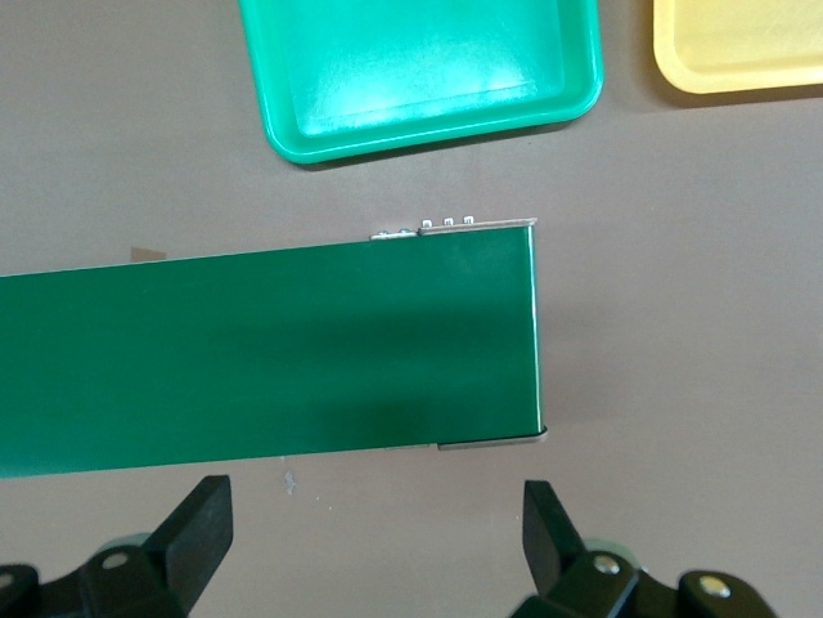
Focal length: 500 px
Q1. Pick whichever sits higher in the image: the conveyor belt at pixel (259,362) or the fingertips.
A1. the conveyor belt at pixel (259,362)

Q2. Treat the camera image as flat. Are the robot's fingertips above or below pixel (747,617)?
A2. above

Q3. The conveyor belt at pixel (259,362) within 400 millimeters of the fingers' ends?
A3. yes

